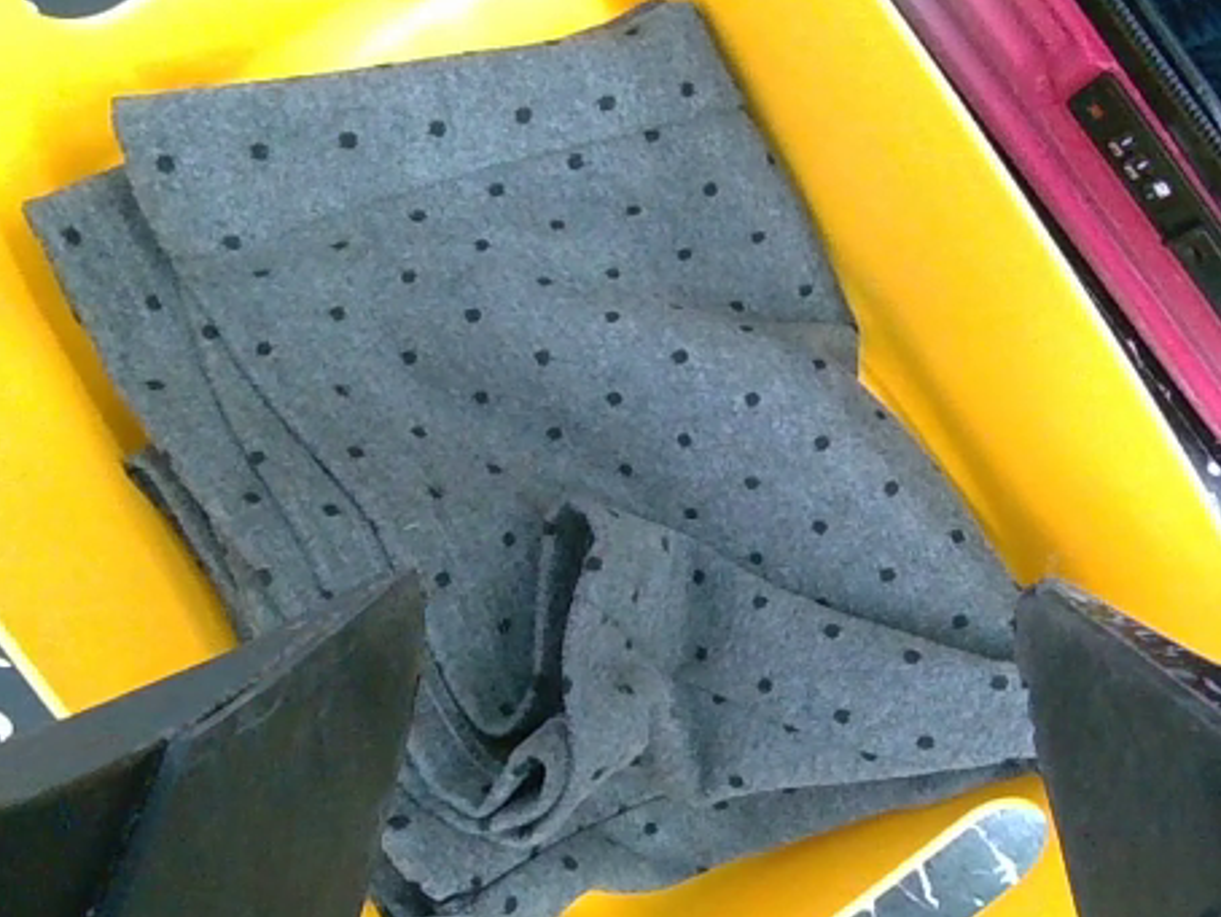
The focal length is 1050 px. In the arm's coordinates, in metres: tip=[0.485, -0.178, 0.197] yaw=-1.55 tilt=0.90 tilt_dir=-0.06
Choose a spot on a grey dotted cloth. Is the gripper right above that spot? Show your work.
Grey dotted cloth: at (568, 428)
Where the gripper would land: (668, 553)
Gap right in the image ≈ -0.028 m
Gap up in the image ≈ 0.034 m
Image right, in the arm's axes = (cos(yaw), sin(yaw)) = (cos(-1.55), sin(-1.55)) = (0.021, -1.000)
Image up, in the arm's axes = (-sin(yaw), cos(yaw)) = (1.000, 0.021)
Move = gap right × image right + gap up × image up = -0.028 × (0.021, -1.000) + 0.034 × (1.000, 0.021) = (0.033, 0.029) m
Target = tip + move = (0.485, -0.178) + (0.033, 0.029) = (0.518, -0.149) m
Length of the move = √(0.033² + 0.029²) = 0.044 m
Lined up (within 0.02 m)? 0.044 ≥ 0.02, so no
